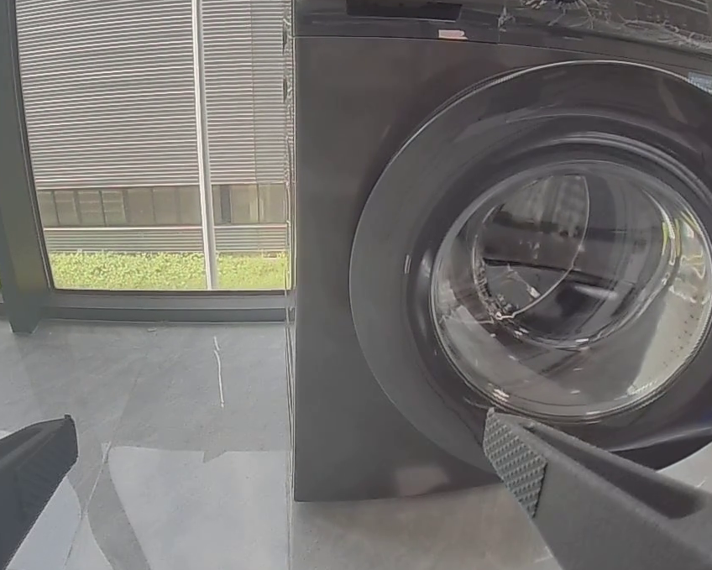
If I'm looking through this camera, how far away is the spot at (144, 282)?
A: 58.8 cm B: 114.6 cm
B
How far does the camera sit from the spot at (266, 410)?
A: 22.3 cm B: 180.9 cm C: 44.8 cm D: 90.0 cm
D
Can you tell me whether the spot at (120, 180) or the spot at (511, 101) is closer to the camera?
A: the spot at (511, 101) B: the spot at (120, 180)
A
